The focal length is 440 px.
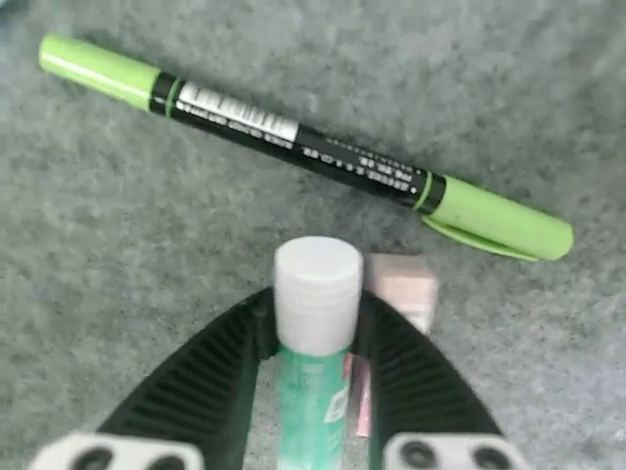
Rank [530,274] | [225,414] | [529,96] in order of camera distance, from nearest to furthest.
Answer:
[225,414], [529,96], [530,274]

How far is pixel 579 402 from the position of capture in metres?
0.161

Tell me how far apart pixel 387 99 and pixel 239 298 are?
74mm

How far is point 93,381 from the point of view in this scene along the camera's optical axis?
0.491 ft

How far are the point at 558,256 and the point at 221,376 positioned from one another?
94 mm

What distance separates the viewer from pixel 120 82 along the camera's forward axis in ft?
0.335

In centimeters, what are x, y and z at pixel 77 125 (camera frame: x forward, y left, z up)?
(11.5, 6.4, 2.8)

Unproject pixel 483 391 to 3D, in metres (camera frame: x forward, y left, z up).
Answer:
(0.158, -0.057, -0.055)

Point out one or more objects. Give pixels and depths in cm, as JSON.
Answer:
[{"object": "marker", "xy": [293, 137], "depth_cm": 10.8}, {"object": "eraser", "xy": [400, 283], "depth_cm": 12.5}, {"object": "glue stick", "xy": [316, 275], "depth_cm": 10.5}]

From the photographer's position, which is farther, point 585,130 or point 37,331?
point 37,331

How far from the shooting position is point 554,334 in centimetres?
14.8

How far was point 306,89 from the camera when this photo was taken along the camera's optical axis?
11.4cm

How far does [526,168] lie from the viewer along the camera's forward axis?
123 mm

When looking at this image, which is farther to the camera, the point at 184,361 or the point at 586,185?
the point at 586,185

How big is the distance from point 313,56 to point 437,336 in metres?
0.095

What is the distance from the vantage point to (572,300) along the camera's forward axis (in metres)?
0.142

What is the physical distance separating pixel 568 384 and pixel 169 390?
0.453 ft

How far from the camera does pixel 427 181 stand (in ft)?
0.372
